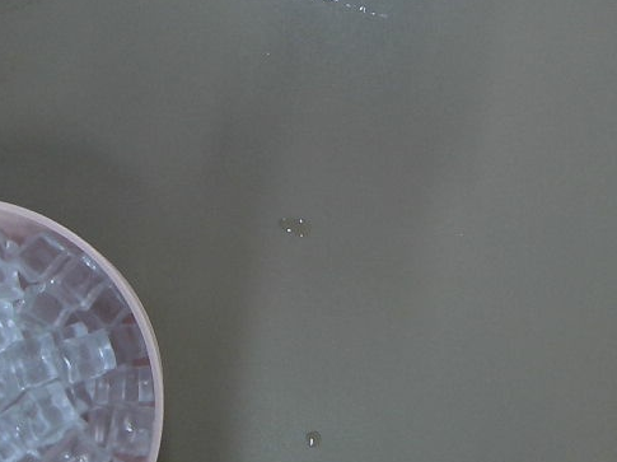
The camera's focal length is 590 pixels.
Q1. Would a gripper starting at the right edge of the image have less or more risk of hitting the ice near column 88, row 355 than one at the left edge? Answer in JSON.
A1. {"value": "less"}

Q2. Tapping the ice near column 88, row 355 on its left edge sends it which way, away from the centre or toward the centre of the image? Answer in JSON.
A2. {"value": "toward the centre"}

